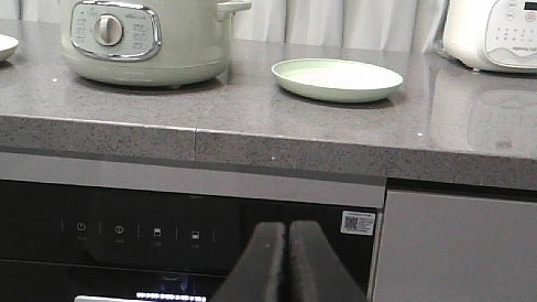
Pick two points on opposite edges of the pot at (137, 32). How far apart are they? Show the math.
Physical span: about 23.2 cm
Edge pixels: (60, 27), (229, 39)
Span in the image = sqrt((229 - 60)^2 + (39 - 27)^2) = 169 px
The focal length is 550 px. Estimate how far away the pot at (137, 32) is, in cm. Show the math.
Depth = focal length * physical span / span in the image = 550 * 23.2 / 169 = 75.5 cm
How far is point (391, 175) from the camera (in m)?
0.637
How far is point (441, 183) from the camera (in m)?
0.657
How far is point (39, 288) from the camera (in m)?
0.723
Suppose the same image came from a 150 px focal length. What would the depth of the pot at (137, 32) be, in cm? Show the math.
Depth = focal length * physical span / span in the image = 150 * 23.2 / 169 = 20.6 cm
